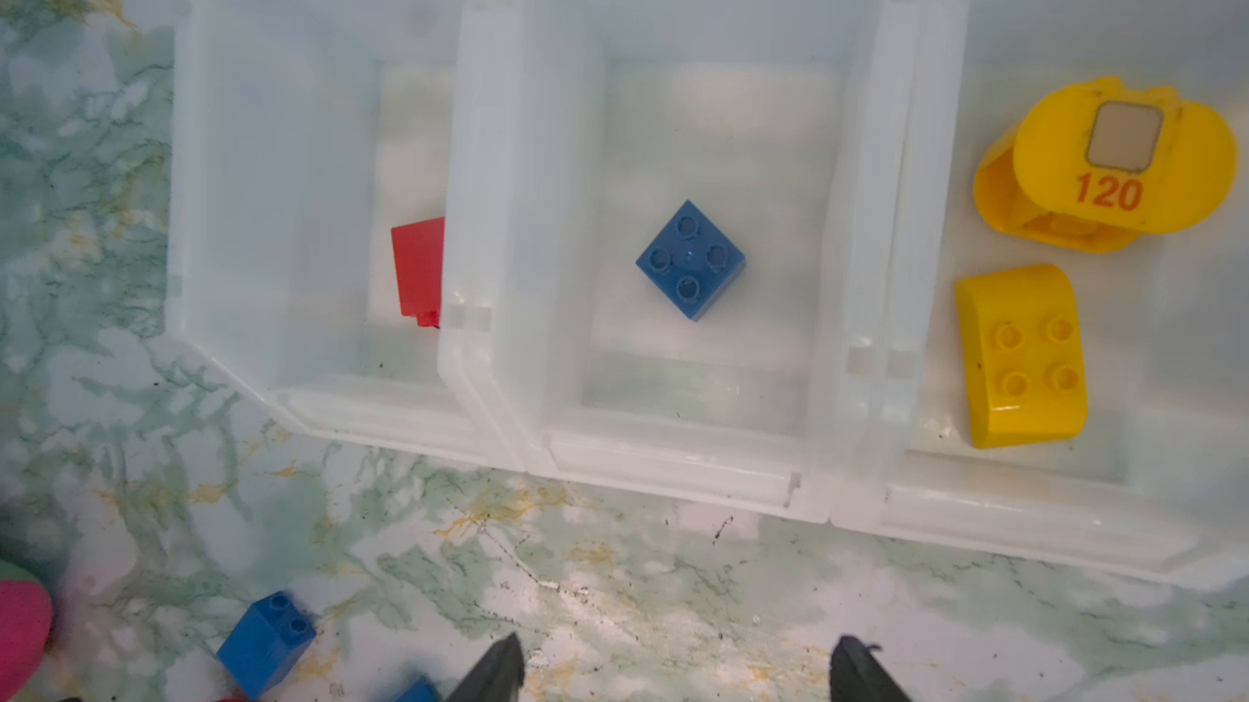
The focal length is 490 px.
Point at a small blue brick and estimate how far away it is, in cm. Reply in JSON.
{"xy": [273, 633], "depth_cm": 25.2}
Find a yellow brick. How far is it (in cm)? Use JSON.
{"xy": [1017, 308], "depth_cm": 17.4}
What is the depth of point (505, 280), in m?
0.15
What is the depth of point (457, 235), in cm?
15.1
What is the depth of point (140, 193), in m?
0.28
